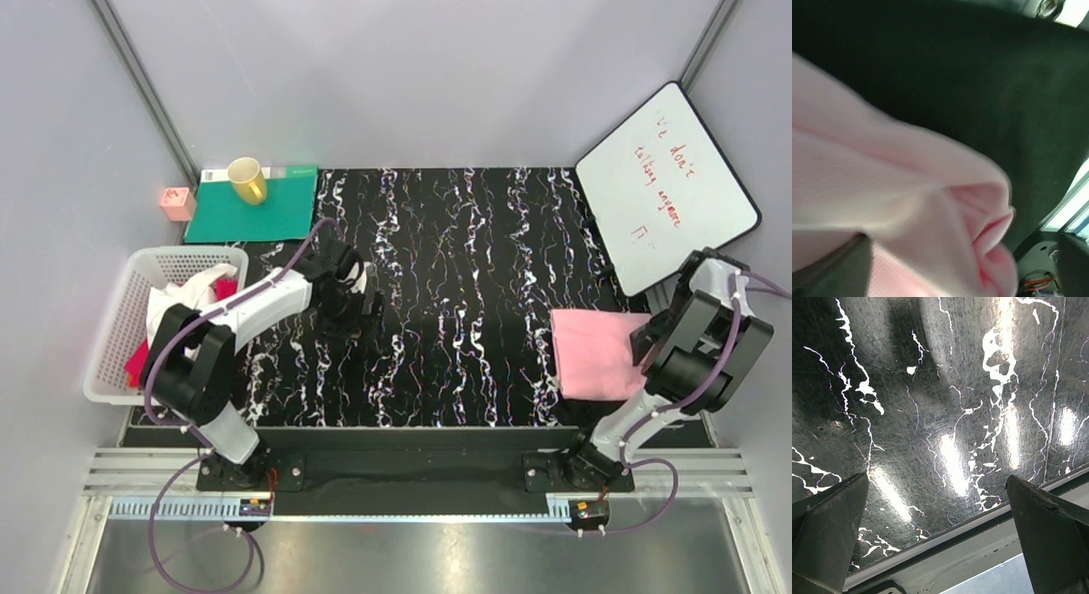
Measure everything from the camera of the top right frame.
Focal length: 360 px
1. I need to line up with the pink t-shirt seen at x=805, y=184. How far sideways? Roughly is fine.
5cm left
